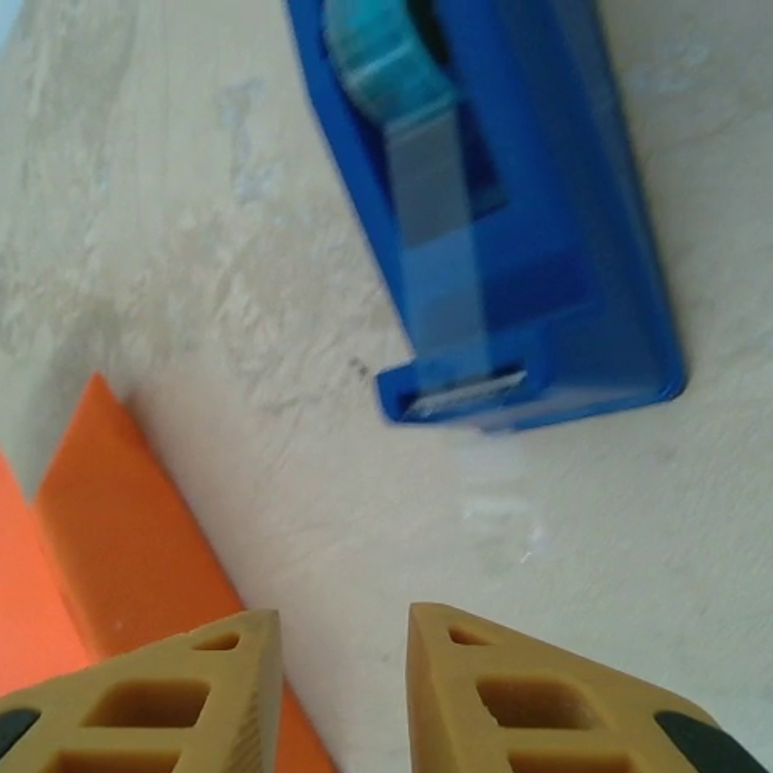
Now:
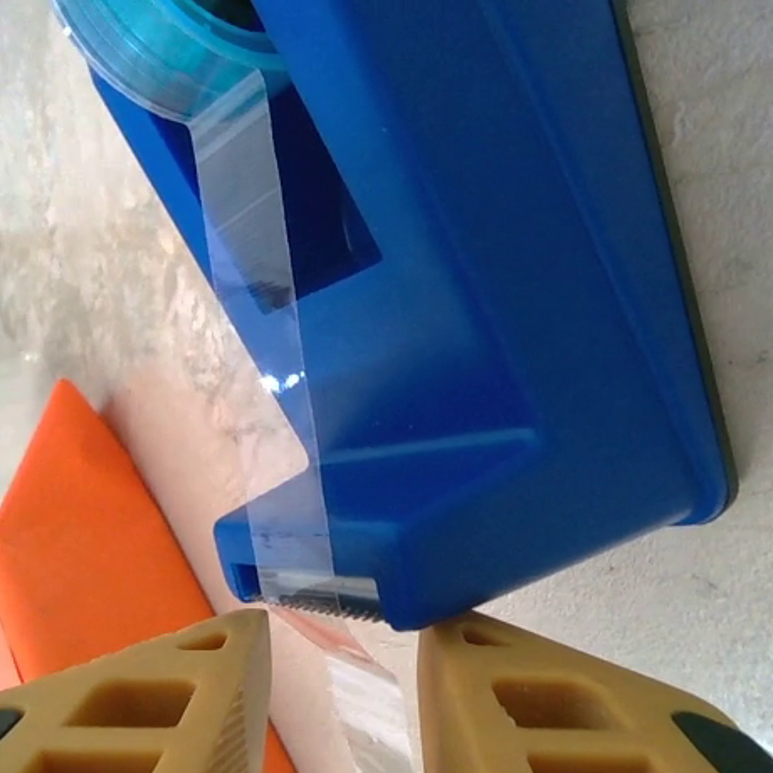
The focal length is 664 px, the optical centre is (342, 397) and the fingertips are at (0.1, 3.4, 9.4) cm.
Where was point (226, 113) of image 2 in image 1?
[422, 116]
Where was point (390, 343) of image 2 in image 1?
[511, 258]
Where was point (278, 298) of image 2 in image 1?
[434, 234]
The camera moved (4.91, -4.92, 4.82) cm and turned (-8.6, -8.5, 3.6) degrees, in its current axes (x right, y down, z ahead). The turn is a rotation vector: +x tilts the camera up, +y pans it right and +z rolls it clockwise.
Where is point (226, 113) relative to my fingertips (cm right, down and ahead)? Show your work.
Same point in image 1: (422, 116)
Lens distortion: small
With the camera's turn undone = (422, 116) rotated by (8.6, 8.5, -3.6) degrees = (512, -30)
Parallax in x = 512 - 226 = 286 px
Pixels from centre = 512 - 342 = 170 px
Depth = (focal length * move right - pixels from centre * move ahead) / parallax = (664 * 4.91 - 170 * 4.82) / 286 = (3260.24 - 819.4) / 286 = 2440.84 / 286 = 8.5 cm
Right of the camera = (x - centre x) * depth / focal length = (226 - 342) * 8.5 / 664 = -1.5 cm
Down from the camera = (y - centre y) * depth / focal length = (113 - 397) * 8.5 / 664 = -3.6 cm
Offset = (right, down, depth) - fingertips = (-1.5, -3.6, 8.5) - (0.1, 3.4, 9.4) = (-1.6, -7.0, -0.9) cm
Would the fingertips close on that exact spot? no
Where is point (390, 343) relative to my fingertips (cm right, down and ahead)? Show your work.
Same point in image 1: (511, 258)
Lens distortion: small
With the camera's turn undone = (511, 258) rotated by (8.6, 8.5, -3.6) degrees = (618, 124)
Parallax in x = 618 - 390 = 228 px
Pixels from centre = 618 - 342 = 276 px
Depth = (focal length * move right - pixels from centre * move ahead) / parallax = (664 * 4.91 - 276 * 4.82) / 228 = (3260.24 - 1330.32) / 228 = 1929.92 / 228 = 8.5 cm
Right of the camera = (x - centre x) * depth / focal length = (390 - 342) * 8.5 / 664 = 0.6 cm
Down from the camera = (y - centre y) * depth / focal length = (343 - 397) * 8.5 / 664 = -0.7 cm
Offset = (right, down, depth) - fingertips = (0.6, -0.7, 8.5) - (0.1, 3.4, 9.4) = (0.5, -4.1, -0.9) cm
Would the fingertips close on that exact spot? no
